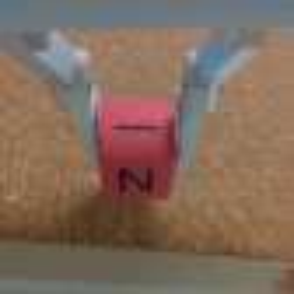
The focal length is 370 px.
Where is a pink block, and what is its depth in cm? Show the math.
Location: (138, 152)
Edge pixels: (99, 148), (173, 148)
Size in pixels = 173 − 99 = 74 px
Actual size ≈ 3.8 cm
Distance from the camera = focal length × actual size / size in pixels = 370 × 3.8 / 74 = 19.0 cm
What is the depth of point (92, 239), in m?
0.196
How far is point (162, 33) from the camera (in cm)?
38.8
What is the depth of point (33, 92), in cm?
27.0
